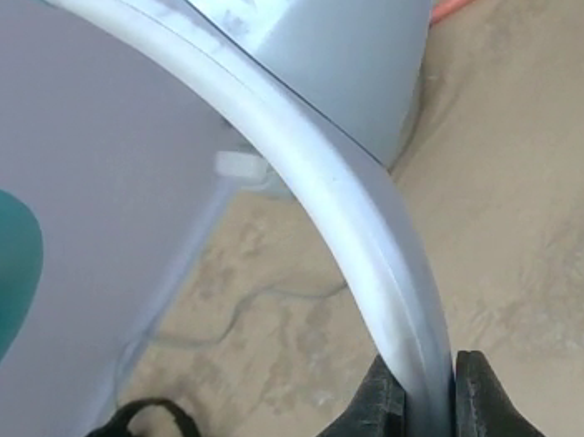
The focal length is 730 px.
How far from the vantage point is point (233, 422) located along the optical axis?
0.739 metres

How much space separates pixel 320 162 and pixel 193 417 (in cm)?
71.8

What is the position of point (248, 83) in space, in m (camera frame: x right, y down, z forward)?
(-0.006, -0.019, 0.111)

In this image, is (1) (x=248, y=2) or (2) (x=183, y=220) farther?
(2) (x=183, y=220)

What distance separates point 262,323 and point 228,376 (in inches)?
2.88

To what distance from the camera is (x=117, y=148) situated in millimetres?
722

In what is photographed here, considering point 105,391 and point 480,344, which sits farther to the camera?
point 105,391

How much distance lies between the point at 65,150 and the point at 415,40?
2.017ft

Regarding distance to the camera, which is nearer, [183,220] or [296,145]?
[296,145]

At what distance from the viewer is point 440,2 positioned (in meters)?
0.611

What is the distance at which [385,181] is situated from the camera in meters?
0.120

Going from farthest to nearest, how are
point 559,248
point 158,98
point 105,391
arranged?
point 105,391, point 158,98, point 559,248

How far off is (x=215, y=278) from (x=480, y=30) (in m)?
0.379

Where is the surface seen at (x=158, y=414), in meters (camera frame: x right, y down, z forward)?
(-0.145, 0.220, 0.831)

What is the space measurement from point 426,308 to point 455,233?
1.539 feet

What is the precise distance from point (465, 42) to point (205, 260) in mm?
370

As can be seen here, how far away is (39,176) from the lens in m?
0.706

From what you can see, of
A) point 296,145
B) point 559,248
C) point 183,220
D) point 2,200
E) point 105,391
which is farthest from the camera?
point 105,391

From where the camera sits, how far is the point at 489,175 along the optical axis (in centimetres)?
55.5

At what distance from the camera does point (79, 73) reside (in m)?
0.662

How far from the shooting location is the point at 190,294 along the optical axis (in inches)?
32.37

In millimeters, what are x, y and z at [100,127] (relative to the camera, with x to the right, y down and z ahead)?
(-165, -79, 701)

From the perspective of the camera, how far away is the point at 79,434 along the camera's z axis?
96.0 cm
